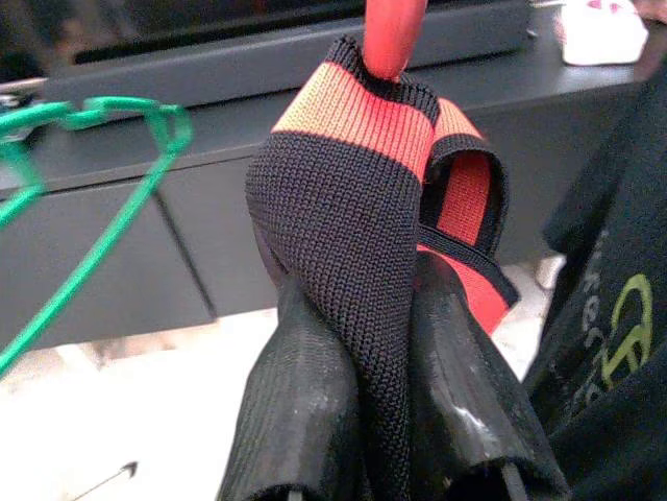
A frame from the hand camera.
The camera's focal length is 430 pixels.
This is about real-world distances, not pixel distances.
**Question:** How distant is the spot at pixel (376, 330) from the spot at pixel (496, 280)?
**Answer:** ~6.5 centimetres

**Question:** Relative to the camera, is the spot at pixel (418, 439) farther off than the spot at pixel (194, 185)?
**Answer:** no

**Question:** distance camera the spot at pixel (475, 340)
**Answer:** ~6.2 centimetres

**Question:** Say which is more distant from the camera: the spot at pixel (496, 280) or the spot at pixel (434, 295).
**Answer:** the spot at pixel (496, 280)

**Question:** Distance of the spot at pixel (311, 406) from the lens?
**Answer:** ~5.4 centimetres

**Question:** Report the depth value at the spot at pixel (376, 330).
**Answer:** ~6.4 centimetres

